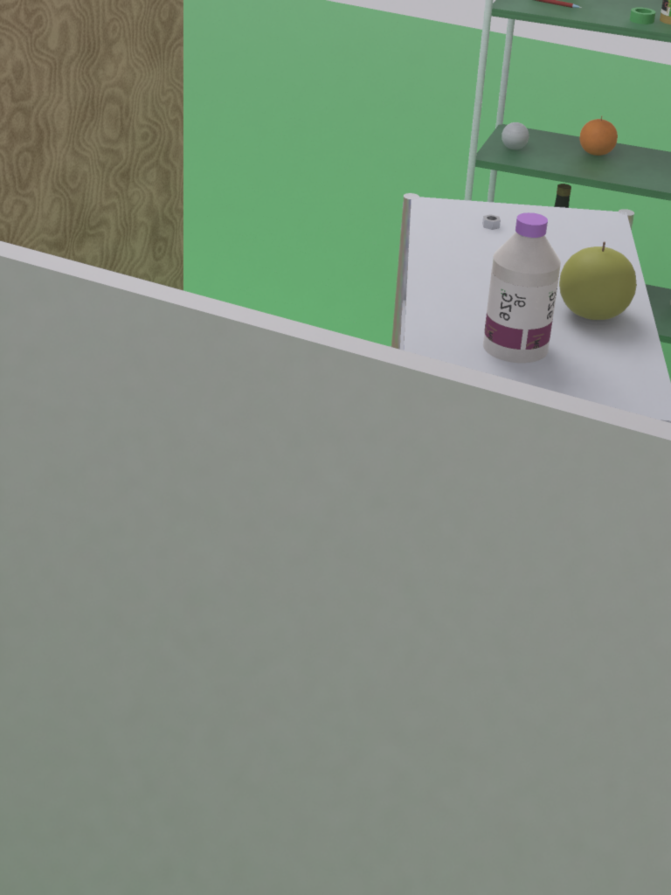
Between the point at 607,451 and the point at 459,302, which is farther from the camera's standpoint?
the point at 459,302

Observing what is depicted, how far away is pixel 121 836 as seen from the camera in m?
1.304

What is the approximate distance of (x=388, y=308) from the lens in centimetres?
395.1

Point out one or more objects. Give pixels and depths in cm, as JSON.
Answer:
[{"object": "bottle", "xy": [522, 294], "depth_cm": 146.4}]

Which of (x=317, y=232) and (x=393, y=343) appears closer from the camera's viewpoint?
(x=393, y=343)

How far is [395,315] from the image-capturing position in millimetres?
1934

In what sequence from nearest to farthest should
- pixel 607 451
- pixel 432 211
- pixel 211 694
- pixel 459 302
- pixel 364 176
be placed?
pixel 607 451 → pixel 211 694 → pixel 459 302 → pixel 432 211 → pixel 364 176

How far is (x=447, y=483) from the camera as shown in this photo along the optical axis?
97.9 cm

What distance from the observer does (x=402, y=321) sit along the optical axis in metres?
1.868

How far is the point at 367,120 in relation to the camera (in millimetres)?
5164

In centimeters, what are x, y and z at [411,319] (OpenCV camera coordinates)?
(7.8, -13.3, 157.2)

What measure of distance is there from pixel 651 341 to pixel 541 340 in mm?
136

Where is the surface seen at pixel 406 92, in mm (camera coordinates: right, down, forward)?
(255, -1274, 5435)

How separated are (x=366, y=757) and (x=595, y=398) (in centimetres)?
48.3

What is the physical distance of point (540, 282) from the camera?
145.9cm

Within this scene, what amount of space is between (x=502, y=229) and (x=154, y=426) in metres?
0.822

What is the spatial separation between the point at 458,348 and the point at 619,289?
0.181 meters

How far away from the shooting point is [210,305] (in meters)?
1.010
